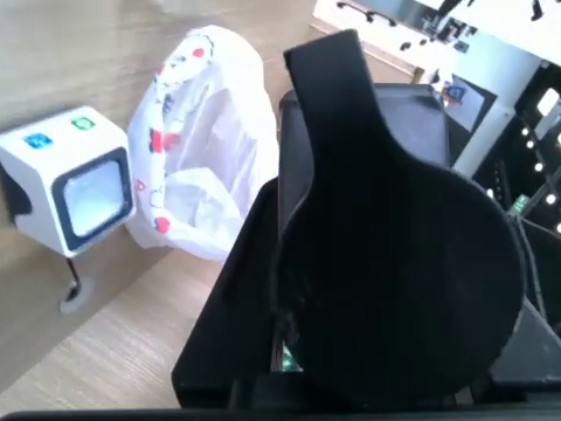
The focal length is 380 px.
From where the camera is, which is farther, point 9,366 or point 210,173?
point 210,173

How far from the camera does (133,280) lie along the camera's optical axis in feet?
2.23

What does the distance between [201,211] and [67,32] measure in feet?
1.14

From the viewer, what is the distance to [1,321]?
1.480ft

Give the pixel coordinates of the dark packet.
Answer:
(417,126)

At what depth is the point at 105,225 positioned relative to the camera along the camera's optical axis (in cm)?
40.8

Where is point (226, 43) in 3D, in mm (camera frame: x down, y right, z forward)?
(-189, -60, 439)

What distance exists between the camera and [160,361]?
23.19 inches

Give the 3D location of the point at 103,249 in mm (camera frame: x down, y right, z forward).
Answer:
(54, -244, 555)

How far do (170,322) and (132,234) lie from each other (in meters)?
0.16

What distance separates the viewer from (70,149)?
342mm

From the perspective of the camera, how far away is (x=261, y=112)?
524 mm

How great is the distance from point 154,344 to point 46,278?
196 millimetres

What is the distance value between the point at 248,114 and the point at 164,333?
36.8 centimetres

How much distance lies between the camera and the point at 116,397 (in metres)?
0.54

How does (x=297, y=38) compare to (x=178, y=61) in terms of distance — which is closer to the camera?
(x=178, y=61)

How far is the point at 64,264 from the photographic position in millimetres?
496

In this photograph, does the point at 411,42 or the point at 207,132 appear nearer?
the point at 207,132
